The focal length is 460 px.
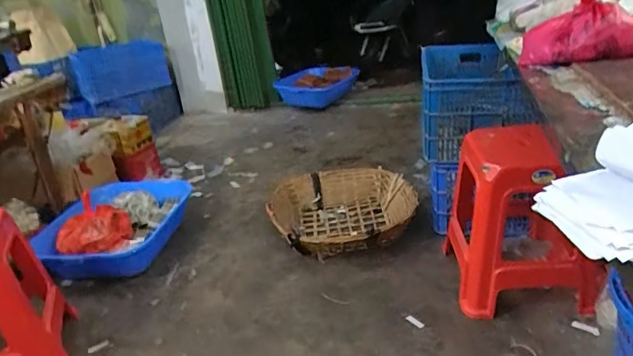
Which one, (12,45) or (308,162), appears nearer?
(12,45)

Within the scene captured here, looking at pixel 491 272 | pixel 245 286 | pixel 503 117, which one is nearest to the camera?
pixel 491 272

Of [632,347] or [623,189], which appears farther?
[632,347]

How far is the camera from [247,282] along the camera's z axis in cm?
171.6

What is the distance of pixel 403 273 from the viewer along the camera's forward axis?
1.639 m

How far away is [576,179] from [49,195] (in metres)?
2.060

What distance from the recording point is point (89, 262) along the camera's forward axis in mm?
1710

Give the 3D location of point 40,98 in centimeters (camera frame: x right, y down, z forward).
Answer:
(-110.9, -31.9, 184.8)

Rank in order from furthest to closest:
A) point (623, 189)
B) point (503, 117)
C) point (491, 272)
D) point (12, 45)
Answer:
1. point (12, 45)
2. point (503, 117)
3. point (491, 272)
4. point (623, 189)

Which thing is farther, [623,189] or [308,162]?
[308,162]

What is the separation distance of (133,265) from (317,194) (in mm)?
823

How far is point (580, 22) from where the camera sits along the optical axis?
111.0cm

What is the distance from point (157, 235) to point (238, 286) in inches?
18.04

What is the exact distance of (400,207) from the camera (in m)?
1.979

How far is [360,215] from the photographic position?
2.031 m

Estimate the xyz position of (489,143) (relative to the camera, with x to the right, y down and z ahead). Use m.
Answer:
(0.540, -0.108, 1.435)

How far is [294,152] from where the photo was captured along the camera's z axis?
2924 mm

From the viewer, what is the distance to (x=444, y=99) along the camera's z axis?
1.529m

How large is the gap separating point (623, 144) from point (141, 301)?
161.4 cm

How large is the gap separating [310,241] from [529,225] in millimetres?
812

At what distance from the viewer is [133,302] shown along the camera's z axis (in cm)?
167.4

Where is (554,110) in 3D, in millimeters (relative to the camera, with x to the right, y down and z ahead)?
(498, -141, 963)

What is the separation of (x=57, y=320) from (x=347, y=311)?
0.933 meters
